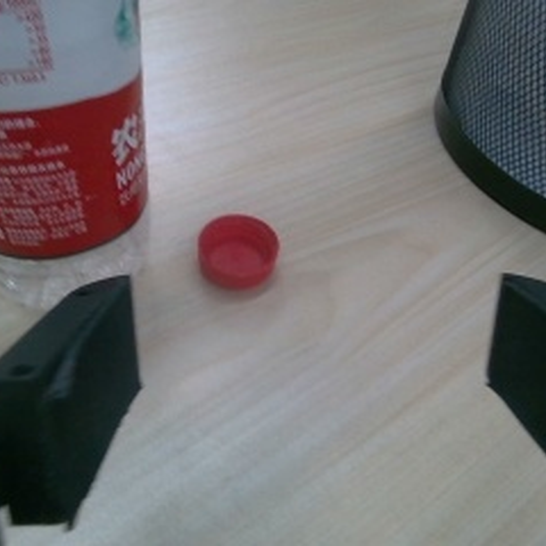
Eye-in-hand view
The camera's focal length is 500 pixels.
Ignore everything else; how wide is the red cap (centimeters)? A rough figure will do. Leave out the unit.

3

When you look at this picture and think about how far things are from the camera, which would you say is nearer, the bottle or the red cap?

bottle

